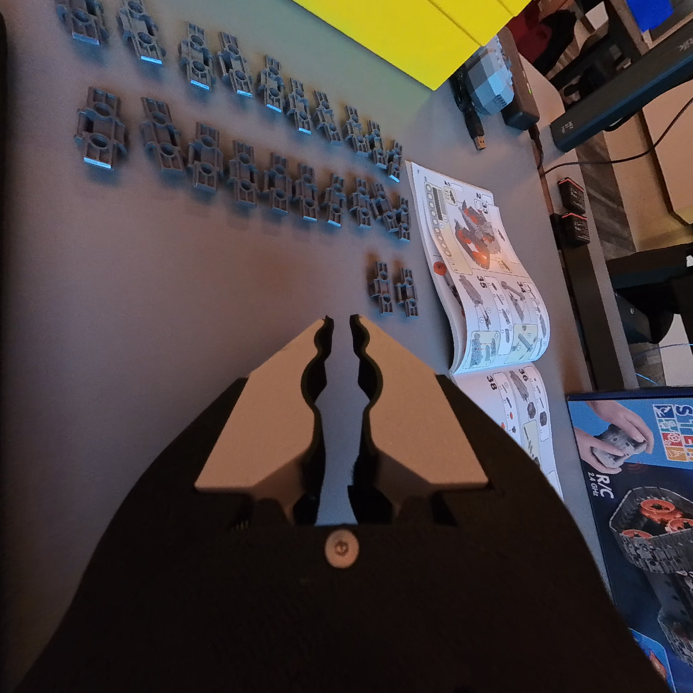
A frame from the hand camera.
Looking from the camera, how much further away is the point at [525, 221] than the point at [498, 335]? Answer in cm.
About 11.6 cm.
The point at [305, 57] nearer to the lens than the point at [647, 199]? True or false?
True.
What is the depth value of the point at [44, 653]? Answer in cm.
About 4.3 cm.
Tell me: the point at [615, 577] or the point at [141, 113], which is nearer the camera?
The point at [141, 113].
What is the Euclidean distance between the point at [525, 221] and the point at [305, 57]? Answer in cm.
About 28.9 cm.
